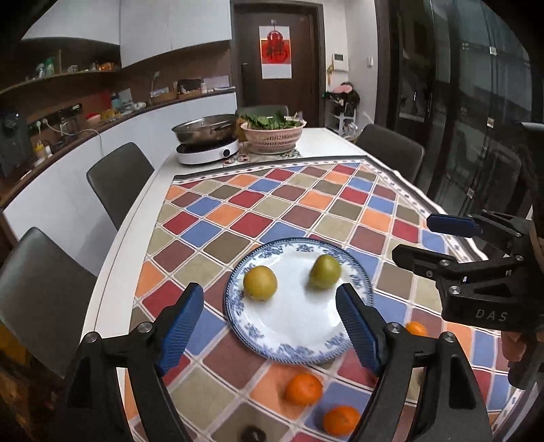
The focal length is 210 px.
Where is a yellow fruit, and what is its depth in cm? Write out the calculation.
Position in the image: (259, 283)
Opposite edges: (260, 265), (260, 301)
Size in pixels = 301 − 265 = 36 px
Real size ≈ 4.9 cm
Distance from the camera = focal length × real size / size in pixels = 210 × 4.9 / 36 = 28.6 cm
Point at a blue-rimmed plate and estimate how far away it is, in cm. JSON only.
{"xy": [295, 326], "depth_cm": 25.7}
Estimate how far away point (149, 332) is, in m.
0.072
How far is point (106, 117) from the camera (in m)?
1.188
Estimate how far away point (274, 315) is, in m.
0.272
